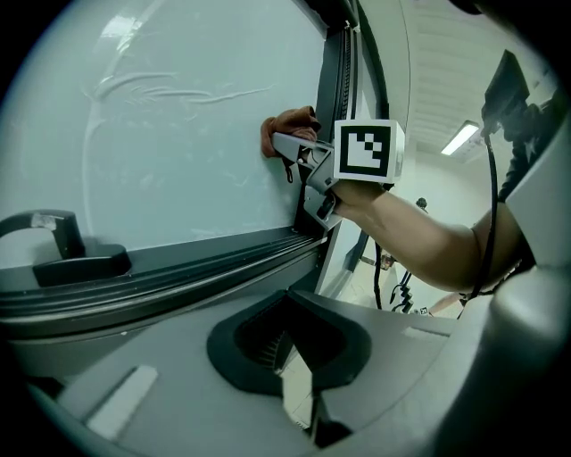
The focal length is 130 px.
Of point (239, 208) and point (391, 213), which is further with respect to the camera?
point (239, 208)

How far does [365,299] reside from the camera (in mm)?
1503

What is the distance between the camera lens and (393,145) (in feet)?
0.319

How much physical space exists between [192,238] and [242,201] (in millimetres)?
101

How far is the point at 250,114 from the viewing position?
0.178 m

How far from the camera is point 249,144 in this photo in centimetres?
19.8

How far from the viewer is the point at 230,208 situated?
0.694ft

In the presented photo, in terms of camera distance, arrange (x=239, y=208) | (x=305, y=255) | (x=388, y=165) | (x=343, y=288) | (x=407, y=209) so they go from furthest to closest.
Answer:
(x=343, y=288) → (x=305, y=255) → (x=239, y=208) → (x=407, y=209) → (x=388, y=165)

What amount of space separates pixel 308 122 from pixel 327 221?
6.33 inches

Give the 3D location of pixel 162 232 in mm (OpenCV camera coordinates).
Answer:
(-161, 8, 140)

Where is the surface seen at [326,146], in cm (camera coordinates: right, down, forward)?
(4.7, -9.4, 14.2)

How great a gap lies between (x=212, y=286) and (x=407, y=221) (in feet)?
0.819

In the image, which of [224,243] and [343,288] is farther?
[343,288]

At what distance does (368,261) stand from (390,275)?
137.1cm

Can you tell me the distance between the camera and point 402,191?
2.159 m

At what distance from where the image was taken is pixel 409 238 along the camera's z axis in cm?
13.4

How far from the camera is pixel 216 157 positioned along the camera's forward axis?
0.549 ft

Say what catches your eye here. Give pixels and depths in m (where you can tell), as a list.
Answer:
- glass [178,151]
- handle [66,253]
- cloth [283,130]: 0.189 m
